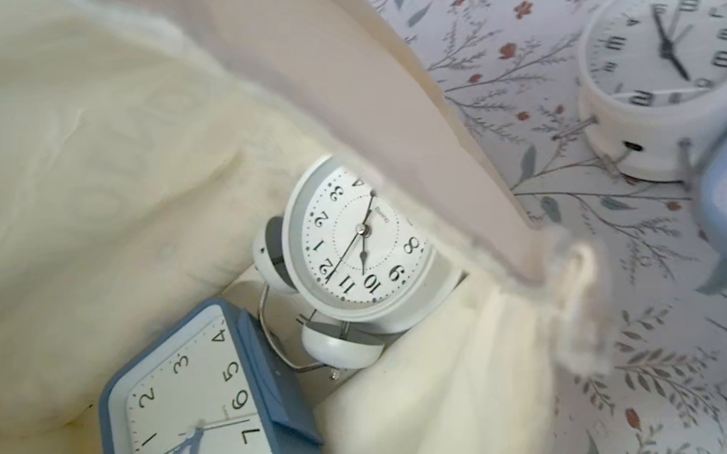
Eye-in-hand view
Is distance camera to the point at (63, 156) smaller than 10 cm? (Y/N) N
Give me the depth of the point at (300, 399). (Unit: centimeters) 28.1 cm
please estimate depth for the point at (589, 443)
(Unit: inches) 9.5 in
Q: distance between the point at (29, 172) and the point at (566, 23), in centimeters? 33.6 cm
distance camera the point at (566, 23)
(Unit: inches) 14.4 in
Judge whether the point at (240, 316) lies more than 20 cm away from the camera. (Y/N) Y
